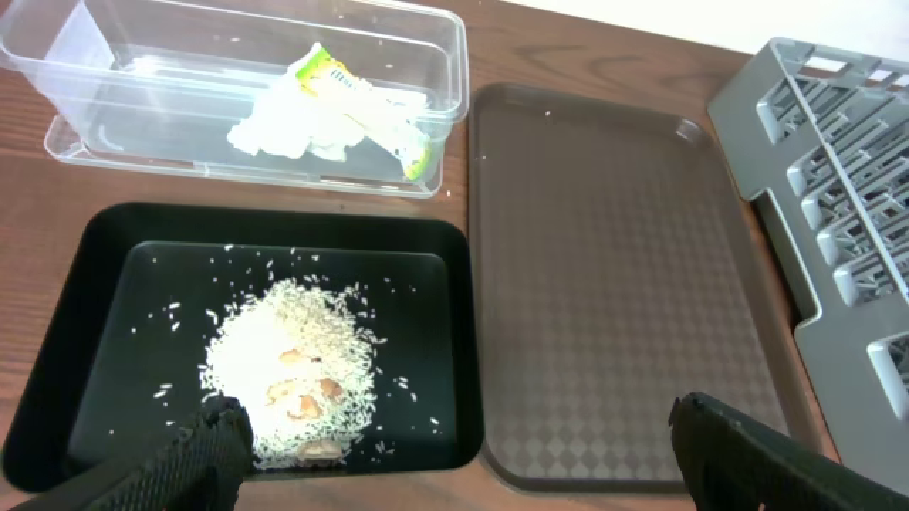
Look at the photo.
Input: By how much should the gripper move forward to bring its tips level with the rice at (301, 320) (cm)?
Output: The rice at (301, 320): 21.8cm.
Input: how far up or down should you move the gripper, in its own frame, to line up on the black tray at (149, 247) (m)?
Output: Move 0.078m down.
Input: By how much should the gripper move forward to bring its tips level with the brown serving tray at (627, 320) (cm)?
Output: The brown serving tray at (627, 320): 27.5cm.
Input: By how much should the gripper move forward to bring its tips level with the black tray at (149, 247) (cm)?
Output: The black tray at (149, 247): 24.9cm.
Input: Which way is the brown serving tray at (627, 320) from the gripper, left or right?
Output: Right.
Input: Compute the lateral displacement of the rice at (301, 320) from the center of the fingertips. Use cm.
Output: 11.7cm to the left.
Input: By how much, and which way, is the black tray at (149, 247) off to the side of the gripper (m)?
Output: It comes to 0.238m to the left.
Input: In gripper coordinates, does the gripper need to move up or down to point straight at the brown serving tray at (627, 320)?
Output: Move the gripper down.
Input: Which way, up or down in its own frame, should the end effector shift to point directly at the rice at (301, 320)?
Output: It's down in the gripper's frame.
